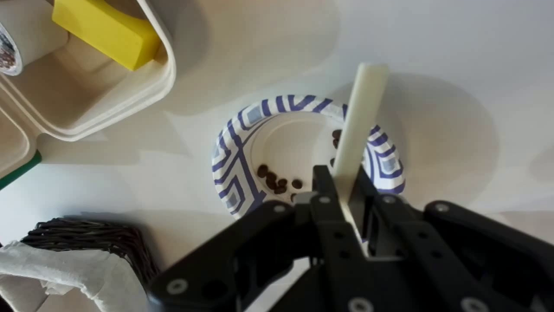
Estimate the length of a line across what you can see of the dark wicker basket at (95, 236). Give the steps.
Physical size ≈ 13.4 cm
Opposite edges: (45, 221), (155, 261)
Size in the image = √((155 - 45)² + (261 - 221)²) = 117 px
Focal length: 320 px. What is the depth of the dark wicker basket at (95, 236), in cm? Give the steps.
Distance from the camera = focal length × physical size / size in the image = 320 × 13.4 / 117 = 36.6 cm
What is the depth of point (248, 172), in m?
0.284
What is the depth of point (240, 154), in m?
0.264
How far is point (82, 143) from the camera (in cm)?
32.0
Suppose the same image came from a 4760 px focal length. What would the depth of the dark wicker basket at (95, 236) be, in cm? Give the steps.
Distance from the camera = focal length × physical size / size in the image = 4760 × 13.4 / 117 = 545.2 cm
